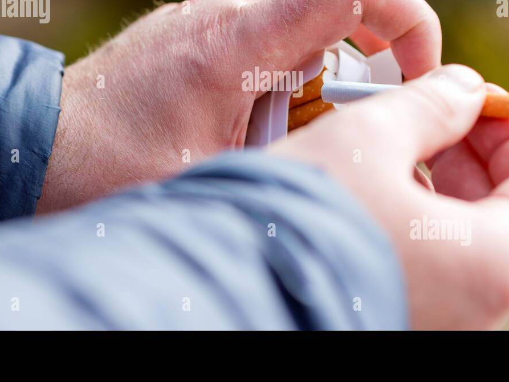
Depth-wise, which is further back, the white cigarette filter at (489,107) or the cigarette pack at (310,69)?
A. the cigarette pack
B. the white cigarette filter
A
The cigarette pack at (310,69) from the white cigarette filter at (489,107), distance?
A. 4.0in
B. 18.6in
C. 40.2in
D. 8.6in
A
